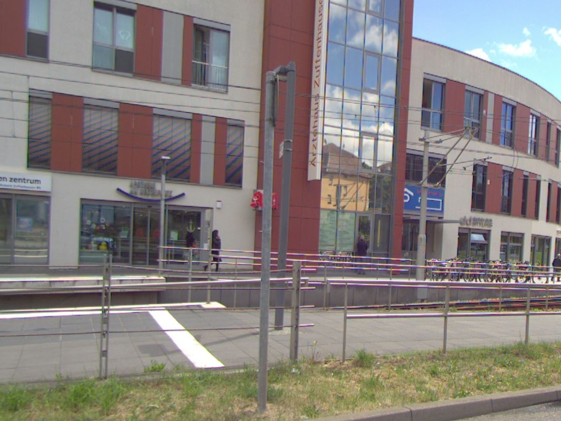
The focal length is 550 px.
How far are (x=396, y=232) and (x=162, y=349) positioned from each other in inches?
886

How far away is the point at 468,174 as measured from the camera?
1229 inches

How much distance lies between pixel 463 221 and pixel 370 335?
83.3 feet

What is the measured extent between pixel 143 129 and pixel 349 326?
18076mm

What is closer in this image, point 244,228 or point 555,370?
point 555,370

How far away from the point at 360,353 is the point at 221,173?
1975 cm

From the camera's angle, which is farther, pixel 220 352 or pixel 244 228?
pixel 244 228

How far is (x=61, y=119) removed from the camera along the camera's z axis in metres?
23.2

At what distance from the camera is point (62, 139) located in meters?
23.2

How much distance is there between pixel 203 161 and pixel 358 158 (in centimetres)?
756

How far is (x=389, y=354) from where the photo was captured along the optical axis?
6.44 meters

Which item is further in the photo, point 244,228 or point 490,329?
point 244,228

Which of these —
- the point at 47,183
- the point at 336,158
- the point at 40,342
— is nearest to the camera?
the point at 40,342

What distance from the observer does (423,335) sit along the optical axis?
759 cm

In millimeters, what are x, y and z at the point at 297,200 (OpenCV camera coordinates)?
(862, -422, 25688)

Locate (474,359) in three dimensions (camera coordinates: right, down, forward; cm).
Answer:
(240, 177, 643)

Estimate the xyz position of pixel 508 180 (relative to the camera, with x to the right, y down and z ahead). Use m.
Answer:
(14.48, -1.88, 33.67)

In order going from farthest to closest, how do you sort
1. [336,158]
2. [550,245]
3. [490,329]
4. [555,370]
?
[550,245]
[336,158]
[490,329]
[555,370]

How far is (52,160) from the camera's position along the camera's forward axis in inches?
907

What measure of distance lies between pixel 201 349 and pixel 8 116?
1924 cm

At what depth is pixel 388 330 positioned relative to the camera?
317 inches

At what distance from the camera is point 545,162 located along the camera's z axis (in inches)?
1466

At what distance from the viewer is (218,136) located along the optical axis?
25.3m
